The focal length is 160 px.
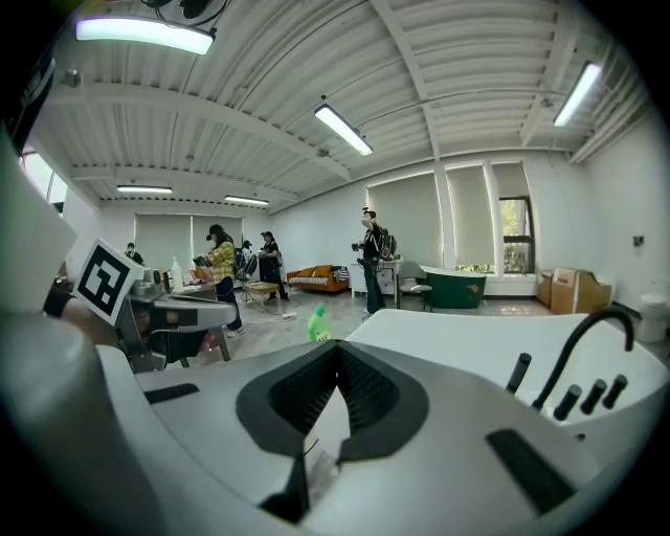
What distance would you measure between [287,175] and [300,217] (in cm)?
147.5

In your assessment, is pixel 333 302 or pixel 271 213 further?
pixel 271 213

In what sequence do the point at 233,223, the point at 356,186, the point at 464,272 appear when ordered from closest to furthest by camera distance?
the point at 464,272, the point at 356,186, the point at 233,223

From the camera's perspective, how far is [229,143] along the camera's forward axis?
1.839 metres

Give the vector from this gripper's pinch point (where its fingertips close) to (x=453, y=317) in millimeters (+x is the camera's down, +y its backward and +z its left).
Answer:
(248, -645, -670)

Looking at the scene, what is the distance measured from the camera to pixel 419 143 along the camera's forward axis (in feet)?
7.172

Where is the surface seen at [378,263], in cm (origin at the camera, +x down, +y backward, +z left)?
(-1.7, -220.0, -59.7)

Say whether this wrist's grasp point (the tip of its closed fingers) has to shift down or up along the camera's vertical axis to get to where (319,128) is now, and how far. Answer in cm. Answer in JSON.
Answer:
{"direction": "up", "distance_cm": 203.2}

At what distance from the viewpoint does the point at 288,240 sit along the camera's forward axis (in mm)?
4942

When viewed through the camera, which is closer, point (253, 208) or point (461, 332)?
point (461, 332)

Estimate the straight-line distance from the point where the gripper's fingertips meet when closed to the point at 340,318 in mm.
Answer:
2237

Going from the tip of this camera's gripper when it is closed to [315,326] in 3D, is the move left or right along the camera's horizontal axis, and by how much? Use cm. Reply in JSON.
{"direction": "left", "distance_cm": 5.7}

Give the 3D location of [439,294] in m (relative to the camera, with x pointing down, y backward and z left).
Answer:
(0.449, -2.096, -1.528)

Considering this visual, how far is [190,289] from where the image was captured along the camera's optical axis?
3.585 feet

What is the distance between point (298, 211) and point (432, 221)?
3.592 meters

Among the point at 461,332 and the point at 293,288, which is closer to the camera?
the point at 461,332

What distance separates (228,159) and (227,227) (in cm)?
287.9

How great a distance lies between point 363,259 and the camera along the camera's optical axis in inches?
88.16

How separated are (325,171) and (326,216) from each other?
3.796 feet

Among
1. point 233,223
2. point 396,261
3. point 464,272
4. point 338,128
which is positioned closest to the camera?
point 338,128

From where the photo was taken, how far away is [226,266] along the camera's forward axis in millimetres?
1710

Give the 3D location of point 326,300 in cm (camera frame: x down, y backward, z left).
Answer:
(72.9, -311.0, 20.2)

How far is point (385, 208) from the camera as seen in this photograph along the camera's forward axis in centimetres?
322.7

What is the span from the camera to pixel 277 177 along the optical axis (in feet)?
10.588

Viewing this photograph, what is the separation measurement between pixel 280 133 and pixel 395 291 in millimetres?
3092

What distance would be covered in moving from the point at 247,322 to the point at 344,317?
4.874 ft

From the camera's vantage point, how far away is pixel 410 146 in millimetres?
2275
